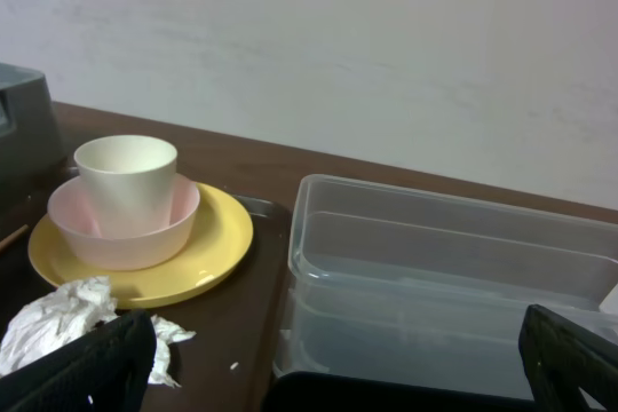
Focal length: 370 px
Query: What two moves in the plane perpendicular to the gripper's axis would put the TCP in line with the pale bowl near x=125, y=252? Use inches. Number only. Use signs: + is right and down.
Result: [-6.4, 3.4]
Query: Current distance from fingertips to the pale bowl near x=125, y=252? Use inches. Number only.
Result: 10.1
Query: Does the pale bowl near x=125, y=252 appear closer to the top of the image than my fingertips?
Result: yes
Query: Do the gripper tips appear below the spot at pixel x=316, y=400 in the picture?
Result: no
